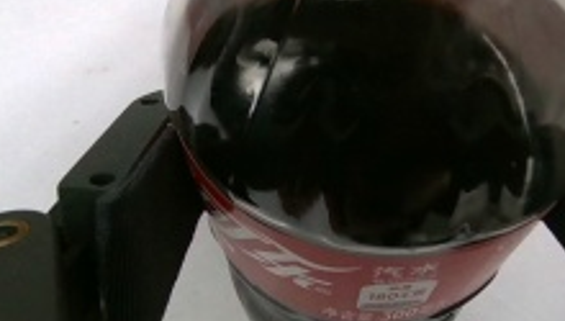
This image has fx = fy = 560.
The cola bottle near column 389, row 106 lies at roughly 6.3 centimeters from the camera.
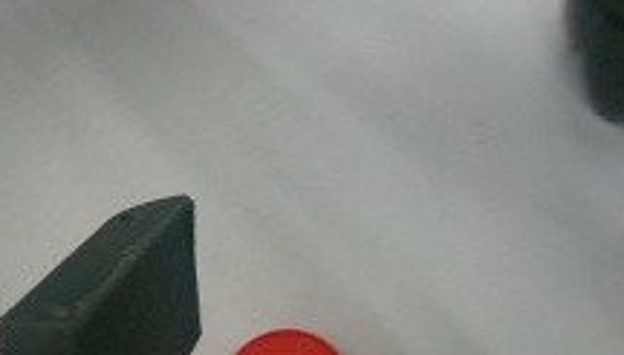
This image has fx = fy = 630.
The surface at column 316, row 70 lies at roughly 19.2 centimeters from the camera.
